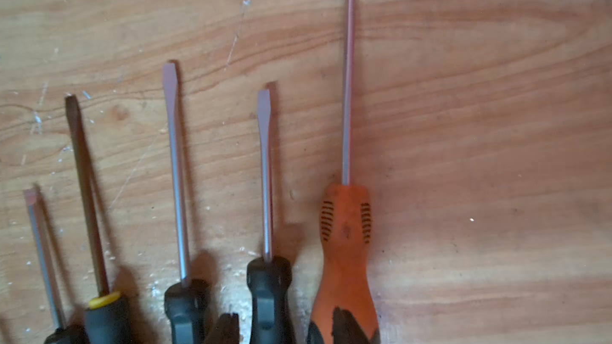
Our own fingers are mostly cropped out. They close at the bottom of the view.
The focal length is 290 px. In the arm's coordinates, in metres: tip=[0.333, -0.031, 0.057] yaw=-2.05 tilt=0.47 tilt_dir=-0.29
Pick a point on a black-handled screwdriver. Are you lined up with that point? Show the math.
Black-handled screwdriver: at (267, 292)
Where the gripper would land: (296, 277)
Offset right in the picture ≈ -0.012 m
Offset up in the picture ≈ 0.001 m
Picture right, in the arm's axes = (cos(yaw), sin(yaw)) = (cos(-2.05), sin(-2.05)) = (-0.461, -0.887)
Picture up, in the arm's axes = (-sin(yaw), cos(yaw)) = (0.887, -0.461)
Move = offset right × picture right + offset up × picture up = -0.012 × (-0.461, -0.887) + 0.001 × (0.887, -0.461) = (0.006, 0.010) m
Goal = tip + move = (0.333, -0.031) + (0.006, 0.010) = (0.339, -0.021) m
Distance to move = √(0.006² + 0.010²) = 0.012 m
Lined up (within 0.02 m)? 0.012 < 0.02, so yes
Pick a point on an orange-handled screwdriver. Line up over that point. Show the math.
Orange-handled screwdriver: at (346, 253)
Where the gripper would land: (296, 277)
Offset right in the picture ≈ 0.022 m
Offset up in the picture ≈ 0.018 m
Picture right, in the arm's axes = (cos(yaw), sin(yaw)) = (cos(-2.05), sin(-2.05)) = (-0.461, -0.887)
Picture up, in the arm's axes = (-sin(yaw), cos(yaw)) = (0.887, -0.461)
Move = offset right × picture right + offset up × picture up = 0.022 × (-0.461, -0.887) + 0.018 × (0.887, -0.461) = (0.006, -0.028) m
Goal = tip + move = (0.333, -0.031) + (0.006, -0.028) = (0.339, -0.059) m
Distance to move = √(0.006² + (-0.028)²) = 0.029 m
Lined up before the move (within 0.02 m)? 0.029 ≥ 0.02, so no
